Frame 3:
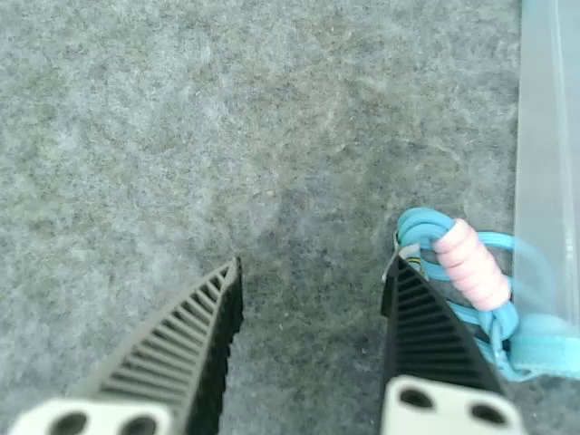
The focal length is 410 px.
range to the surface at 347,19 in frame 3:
18.4 centimeters
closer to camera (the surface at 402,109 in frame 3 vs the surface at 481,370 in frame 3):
the surface at 481,370 in frame 3
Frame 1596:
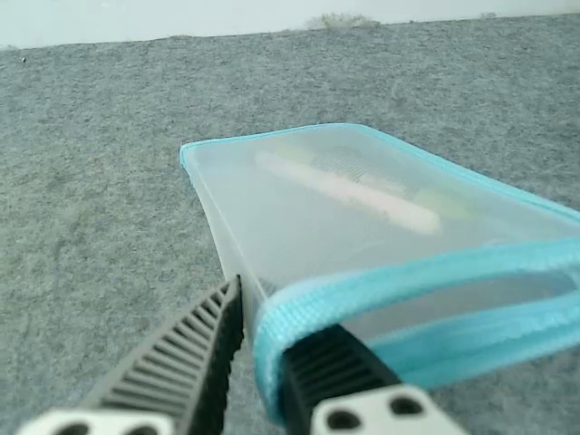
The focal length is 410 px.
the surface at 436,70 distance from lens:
34.9 centimeters
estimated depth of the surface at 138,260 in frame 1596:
23.4 centimeters
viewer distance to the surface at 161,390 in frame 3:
8.3 centimeters
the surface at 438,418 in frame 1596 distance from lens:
7.2 centimeters
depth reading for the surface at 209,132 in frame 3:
16.4 centimeters
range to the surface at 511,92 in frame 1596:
32.5 centimeters
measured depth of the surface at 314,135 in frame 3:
16.5 centimeters
